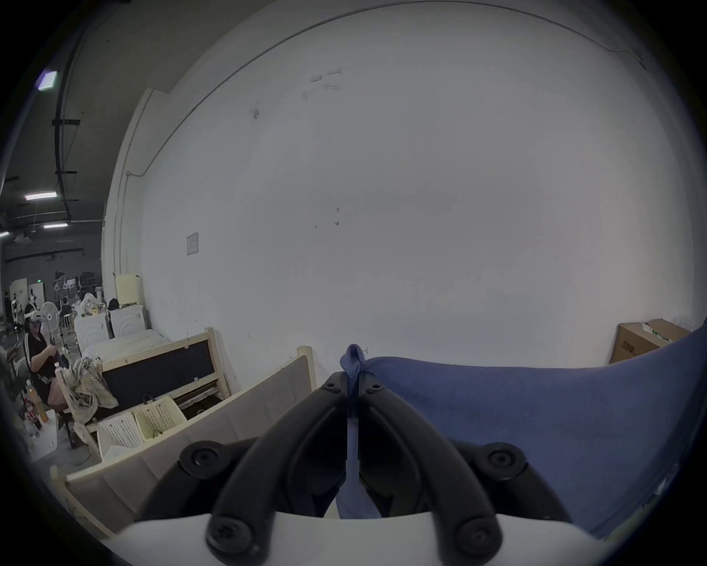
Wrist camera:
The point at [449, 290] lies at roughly 71.0 centimeters from the camera.
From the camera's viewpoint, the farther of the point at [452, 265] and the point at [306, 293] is the point at [306, 293].
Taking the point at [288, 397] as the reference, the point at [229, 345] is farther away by 46.6 centimeters.
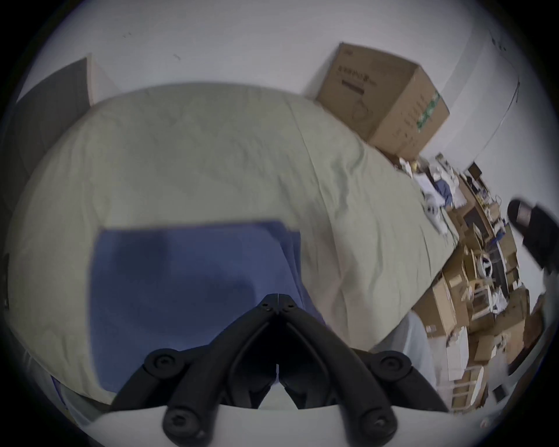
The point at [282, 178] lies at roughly 27.7 centimeters from the camera.
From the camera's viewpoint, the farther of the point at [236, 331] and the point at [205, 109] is the point at [205, 109].
